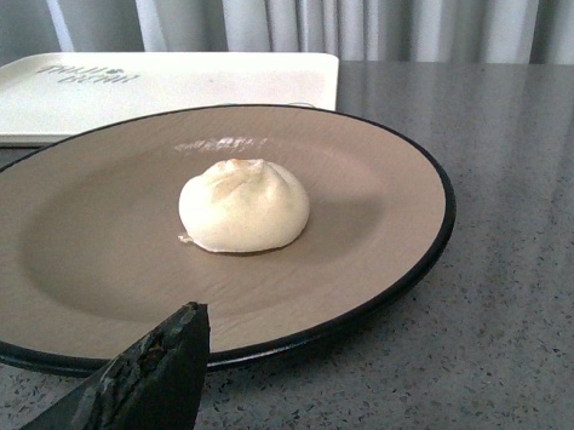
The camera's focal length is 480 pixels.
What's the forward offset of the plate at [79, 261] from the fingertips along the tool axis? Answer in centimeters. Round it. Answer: Around 10cm.
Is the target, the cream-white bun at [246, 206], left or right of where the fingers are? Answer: Left.
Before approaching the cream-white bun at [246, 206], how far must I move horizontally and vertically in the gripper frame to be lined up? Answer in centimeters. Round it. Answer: Left 5cm, down 3cm.
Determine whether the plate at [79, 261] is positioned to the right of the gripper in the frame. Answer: Nope.
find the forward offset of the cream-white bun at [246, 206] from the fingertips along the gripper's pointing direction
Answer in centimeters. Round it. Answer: Around 10cm.
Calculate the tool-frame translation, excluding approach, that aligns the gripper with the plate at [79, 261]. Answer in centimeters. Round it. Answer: Left 13cm, down 6cm.
